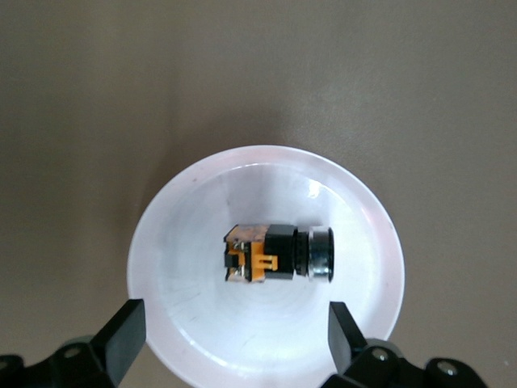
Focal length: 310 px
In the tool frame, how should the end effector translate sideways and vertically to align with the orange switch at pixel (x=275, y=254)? Right: 0.8 inches, up: 0.8 inches
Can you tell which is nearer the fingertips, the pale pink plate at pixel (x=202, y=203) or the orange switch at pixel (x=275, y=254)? The orange switch
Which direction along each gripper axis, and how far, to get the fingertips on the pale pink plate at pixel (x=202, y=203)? Left: 1.1 inches, up: 1.9 inches, forward: 2.3 inches
